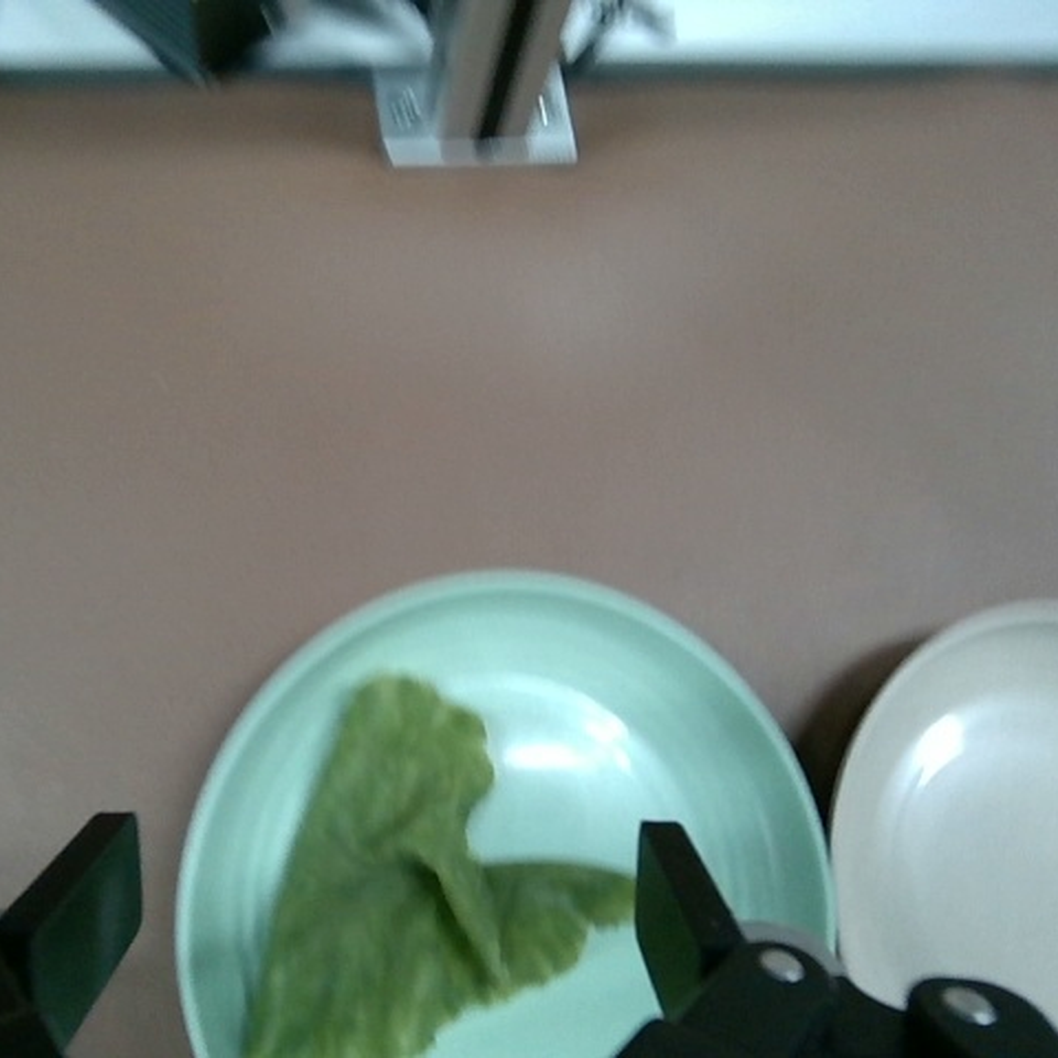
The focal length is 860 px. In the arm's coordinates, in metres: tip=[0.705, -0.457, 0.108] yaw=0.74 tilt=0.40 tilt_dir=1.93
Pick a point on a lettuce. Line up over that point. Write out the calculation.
Lettuce: at (393, 904)
Where the gripper would land: (362, 835)
Error right in the image ≈ 0.009 m
Error up in the image ≈ -0.019 m
Image right, in the arm's axes = (cos(yaw), sin(yaw)) = (cos(0.74), sin(0.74)) = (0.738, 0.674)
Image up, in the arm's axes = (-sin(yaw), cos(yaw)) = (-0.674, 0.738)
Move = error right × image right + error up × image up = 0.009 × (0.738, 0.674) + (-0.019) × (-0.674, 0.738) = (0.019, -0.008) m
New position = tip + move = (0.705, -0.457) + (0.019, -0.008) = (0.724, -0.465) m
Length of the move = √(0.019² + (-0.008)²) = 0.021 m
Lined up to begin with (within 0.02 m)? 0.021 ≥ 0.02, so no
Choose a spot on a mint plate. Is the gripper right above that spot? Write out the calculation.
Mint plate: at (657, 706)
Where the gripper would land: (362, 835)
Error right in the image ≈ 0.096 m
Error up in the image ≈ 0.038 m
Image right, in the arm's axes = (cos(yaw), sin(yaw)) = (cos(0.74), sin(0.74)) = (0.738, 0.674)
Image up, in the arm's axes = (-sin(yaw), cos(yaw)) = (-0.674, 0.738)
Move = error right × image right + error up × image up = 0.096 × (0.738, 0.674) + 0.038 × (-0.674, 0.738) = (0.045, 0.093) m
New position = tip + move = (0.705, -0.457) + (0.045, 0.093) = (0.750, -0.364) m
Length of the move = √(0.045² + 0.093²) = 0.103 m
Lined up (within 0.02 m)? 0.103 ≥ 0.02, so no
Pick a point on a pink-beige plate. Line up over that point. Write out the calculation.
Pink-beige plate: at (1010, 816)
Where the gripper would land: (362, 835)
Error right in the image ≈ 0.225 m
Error up in the image ≈ 0.000 m
Image right, in the arm's axes = (cos(yaw), sin(yaw)) = (cos(0.74), sin(0.74)) = (0.738, 0.674)
Image up, in the arm's axes = (-sin(yaw), cos(yaw)) = (-0.674, 0.738)
Move = error right × image right + error up × image up = 0.225 × (0.738, 0.674) + 0.000 × (-0.674, 0.738) = (0.166, 0.152) m
New position = tip + move = (0.705, -0.457) + (0.166, 0.152) = (0.871, -0.305) m
Length of the move = √(0.166² + 0.152²) = 0.225 m
Lined up to begin with (within 0.02 m)? 0.225 ≥ 0.02, so no
